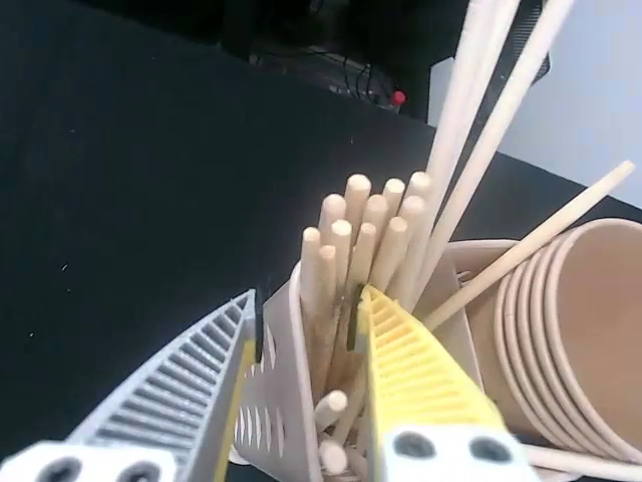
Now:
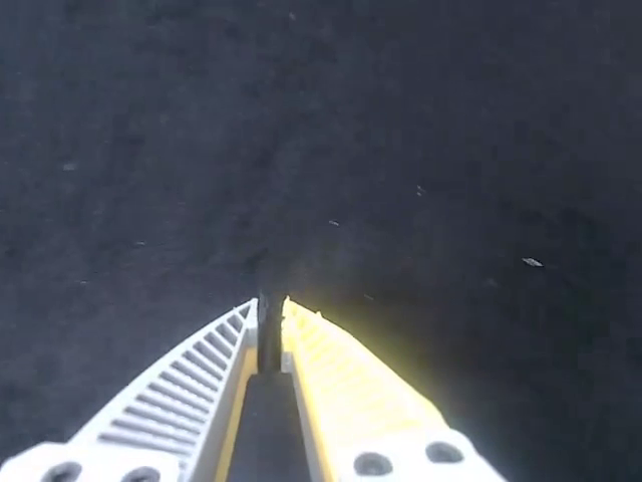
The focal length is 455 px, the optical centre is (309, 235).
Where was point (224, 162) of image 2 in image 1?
out of view
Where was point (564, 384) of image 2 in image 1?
out of view
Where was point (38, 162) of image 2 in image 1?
out of view
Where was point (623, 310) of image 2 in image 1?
out of view
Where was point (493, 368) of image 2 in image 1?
out of view
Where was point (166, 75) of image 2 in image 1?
out of view
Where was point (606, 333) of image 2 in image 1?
out of view
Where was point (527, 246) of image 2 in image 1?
out of view
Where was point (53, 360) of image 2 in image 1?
out of view
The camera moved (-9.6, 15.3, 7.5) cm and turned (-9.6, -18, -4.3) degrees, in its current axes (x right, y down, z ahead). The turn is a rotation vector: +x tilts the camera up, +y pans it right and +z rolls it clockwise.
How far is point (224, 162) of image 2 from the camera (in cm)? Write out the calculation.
In image 1: out of view, so can't triangulate
Depth ≈ 17.6 cm
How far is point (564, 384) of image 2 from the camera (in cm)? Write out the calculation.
In image 1: out of view, so can't triangulate
Depth ≈ 16.9 cm
